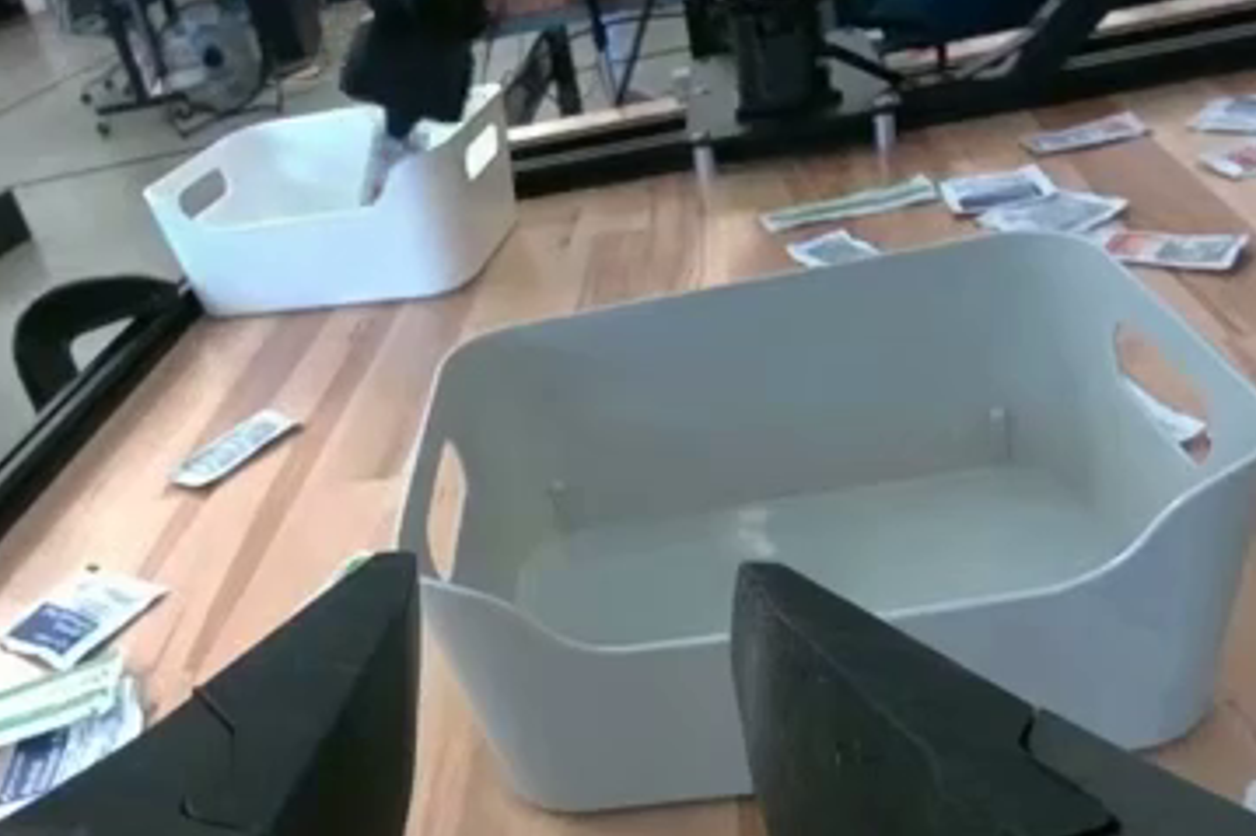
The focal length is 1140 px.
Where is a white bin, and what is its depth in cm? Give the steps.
Position in the image: (281, 239)
Edges: (165, 234), (511, 184)
Size in the image = sqrt((511 - 165)^2 + (234 - 184)^2) = 350 px
Real size ≈ 20.8 cm
Depth = focal length * real size / size in the image = 1140 * 20.8 / 350 = 67.7 cm
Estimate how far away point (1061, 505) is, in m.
0.348
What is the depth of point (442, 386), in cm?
34.8
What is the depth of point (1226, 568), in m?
0.238
